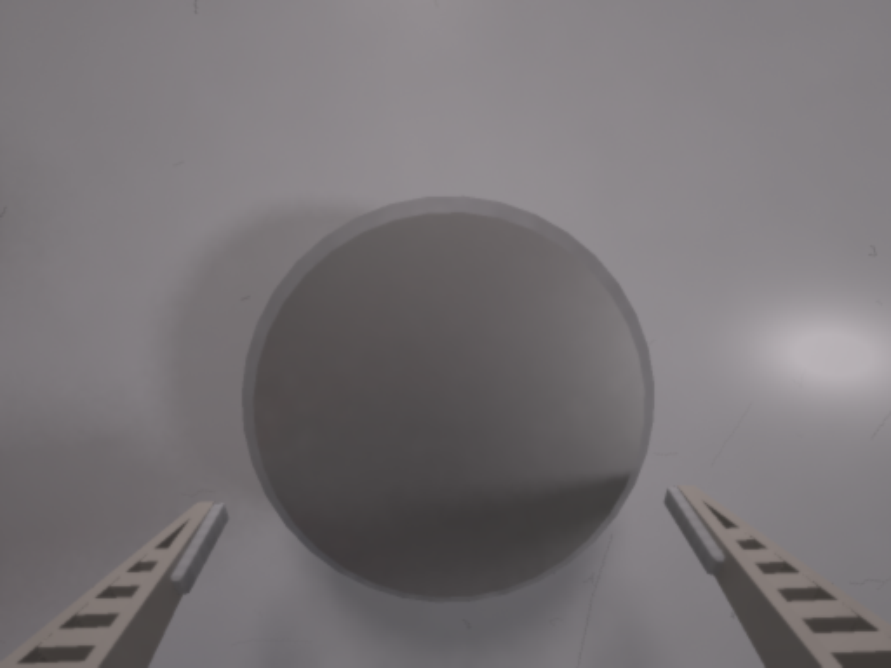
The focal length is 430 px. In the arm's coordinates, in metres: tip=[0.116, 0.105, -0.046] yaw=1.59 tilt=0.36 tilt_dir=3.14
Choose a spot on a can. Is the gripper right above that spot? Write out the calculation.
Can: at (448, 399)
Where the gripper would land: (446, 492)
Gap right in the image ≈ 0.001 m
Gap up in the image ≈ 0.019 m
Image right, in the arm's axes = (cos(yaw), sin(yaw)) = (cos(1.59), sin(1.59)) = (-0.019, 1.000)
Image up, in the arm's axes = (-sin(yaw), cos(yaw)) = (-1.000, -0.019)
Move = gap right × image right + gap up × image up = 0.001 × (-0.019, 1.000) + 0.019 × (-1.000, -0.019) = (-0.019, 0.001) m
Target = tip + move = (0.116, 0.105) + (-0.019, 0.001) = (0.097, 0.106) m
Distance to move = √((-0.019)² + 0.001²) = 0.019 m
Lined up (within 0.02 m)? 0.019 < 0.02, so yes
